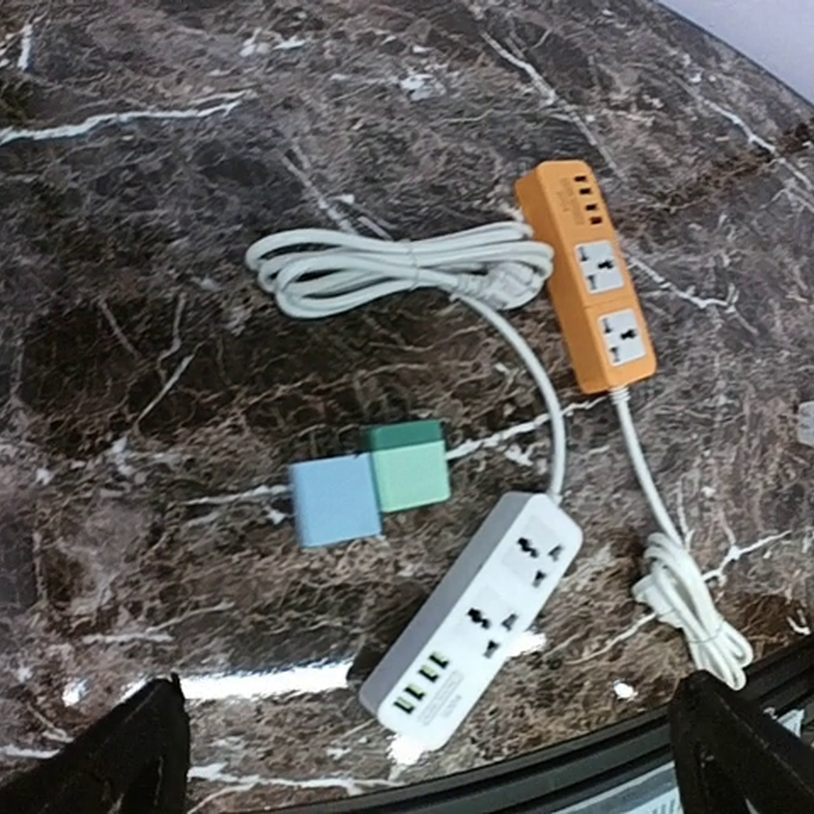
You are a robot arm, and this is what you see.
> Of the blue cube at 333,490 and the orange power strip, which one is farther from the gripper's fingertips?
orange power strip
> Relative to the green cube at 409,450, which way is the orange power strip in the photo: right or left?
right
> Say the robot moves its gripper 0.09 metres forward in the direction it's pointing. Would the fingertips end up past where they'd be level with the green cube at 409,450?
No
